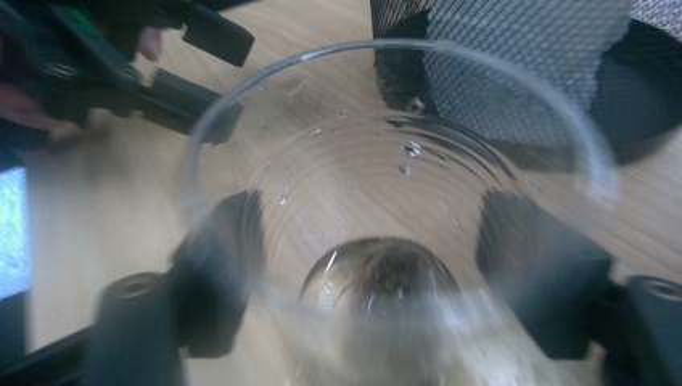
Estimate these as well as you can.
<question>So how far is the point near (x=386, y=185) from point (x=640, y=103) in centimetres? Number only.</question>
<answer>15.7</answer>
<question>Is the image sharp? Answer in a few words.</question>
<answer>No, it's rather blurry.</answer>
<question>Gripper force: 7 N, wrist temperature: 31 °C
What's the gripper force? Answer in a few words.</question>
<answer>7 N</answer>
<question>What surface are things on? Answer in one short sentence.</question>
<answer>They are on a light wood-grain surface.</answer>
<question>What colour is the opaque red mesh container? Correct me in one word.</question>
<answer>Black</answer>
